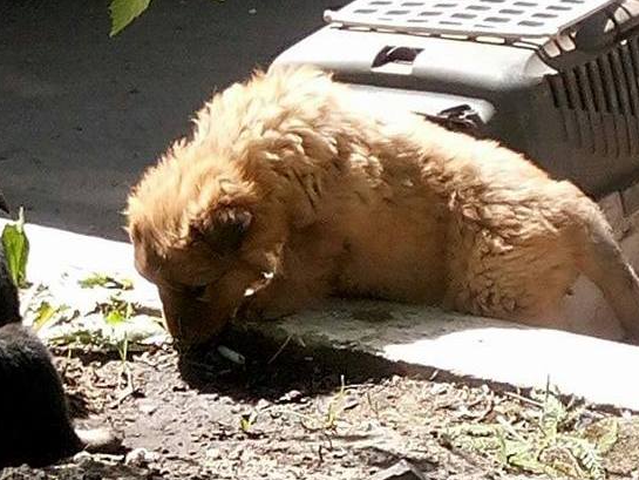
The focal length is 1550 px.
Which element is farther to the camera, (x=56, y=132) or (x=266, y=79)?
(x=56, y=132)

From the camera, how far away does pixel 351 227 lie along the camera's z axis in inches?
168

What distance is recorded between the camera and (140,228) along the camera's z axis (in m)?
4.06

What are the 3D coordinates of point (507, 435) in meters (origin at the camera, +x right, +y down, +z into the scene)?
(0.41, 0.43, 3.40)

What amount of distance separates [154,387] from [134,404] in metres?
0.11

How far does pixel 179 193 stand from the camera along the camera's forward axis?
4.08 meters

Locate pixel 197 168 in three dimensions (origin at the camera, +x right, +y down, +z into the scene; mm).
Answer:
(-324, -190, 4114)

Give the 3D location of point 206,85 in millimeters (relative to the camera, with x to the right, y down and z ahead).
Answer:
(-612, -841, 8415)

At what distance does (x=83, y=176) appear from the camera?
7184 millimetres

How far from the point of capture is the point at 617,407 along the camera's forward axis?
3.49 meters

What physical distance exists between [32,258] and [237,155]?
32.9 inches

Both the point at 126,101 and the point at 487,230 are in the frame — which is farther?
the point at 126,101

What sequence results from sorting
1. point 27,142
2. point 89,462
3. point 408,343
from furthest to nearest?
point 27,142, point 408,343, point 89,462

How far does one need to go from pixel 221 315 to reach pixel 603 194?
61.9 inches

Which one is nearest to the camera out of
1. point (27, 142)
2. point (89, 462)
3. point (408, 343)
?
point (89, 462)

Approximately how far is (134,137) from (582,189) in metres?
3.27

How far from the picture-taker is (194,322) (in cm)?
401

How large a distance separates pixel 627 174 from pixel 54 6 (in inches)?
228

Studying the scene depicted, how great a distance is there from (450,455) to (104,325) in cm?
121

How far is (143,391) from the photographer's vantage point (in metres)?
3.89

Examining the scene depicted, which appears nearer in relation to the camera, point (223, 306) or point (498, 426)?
point (498, 426)

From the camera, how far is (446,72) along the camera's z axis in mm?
4710

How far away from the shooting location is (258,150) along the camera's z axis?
4.14m
